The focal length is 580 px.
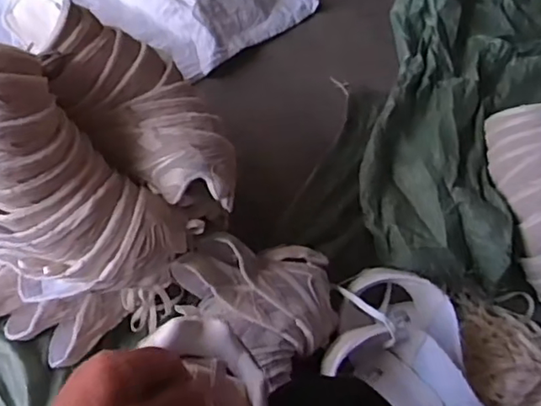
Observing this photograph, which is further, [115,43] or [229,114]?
[229,114]

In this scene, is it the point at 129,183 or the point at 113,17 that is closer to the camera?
the point at 129,183

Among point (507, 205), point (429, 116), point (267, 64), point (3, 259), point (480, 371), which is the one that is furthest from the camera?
point (267, 64)

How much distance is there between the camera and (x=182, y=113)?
0.772m

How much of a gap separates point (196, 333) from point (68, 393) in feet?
0.522

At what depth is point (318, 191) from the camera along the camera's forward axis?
3.441 feet

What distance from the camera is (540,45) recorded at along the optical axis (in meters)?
1.367

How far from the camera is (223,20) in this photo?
1.260m

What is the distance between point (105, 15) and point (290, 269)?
81.3 centimetres

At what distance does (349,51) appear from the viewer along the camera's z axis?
4.239 feet

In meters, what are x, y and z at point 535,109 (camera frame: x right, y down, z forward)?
(0.489, -0.173, 1.087)

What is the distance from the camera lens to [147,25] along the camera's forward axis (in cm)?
127.8

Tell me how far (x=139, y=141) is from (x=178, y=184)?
0.080 m

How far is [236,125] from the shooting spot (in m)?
1.158

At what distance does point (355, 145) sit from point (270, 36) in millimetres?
371

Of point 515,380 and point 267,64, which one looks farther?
point 267,64

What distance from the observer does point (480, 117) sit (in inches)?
46.11

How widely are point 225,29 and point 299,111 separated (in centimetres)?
25.4

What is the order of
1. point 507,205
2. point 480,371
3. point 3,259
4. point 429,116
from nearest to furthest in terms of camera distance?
point 3,259 < point 480,371 < point 507,205 < point 429,116

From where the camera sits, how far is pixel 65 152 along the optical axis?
2.240 ft

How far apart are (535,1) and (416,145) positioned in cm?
69.0

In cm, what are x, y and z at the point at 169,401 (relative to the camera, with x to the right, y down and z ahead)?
(-6.0, 11.5, 34.7)

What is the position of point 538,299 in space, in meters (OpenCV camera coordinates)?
(0.447, 0.160, 1.004)
